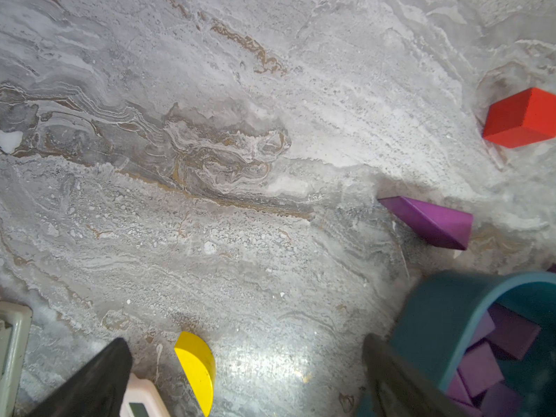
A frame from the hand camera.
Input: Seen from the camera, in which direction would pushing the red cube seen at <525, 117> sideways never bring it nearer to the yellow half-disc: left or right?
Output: Right
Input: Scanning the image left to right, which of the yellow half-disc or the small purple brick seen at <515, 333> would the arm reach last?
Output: The small purple brick
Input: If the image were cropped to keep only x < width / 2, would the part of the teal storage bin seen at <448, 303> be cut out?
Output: Yes
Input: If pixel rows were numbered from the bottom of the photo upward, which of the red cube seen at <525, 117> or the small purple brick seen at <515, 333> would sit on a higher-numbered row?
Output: The red cube
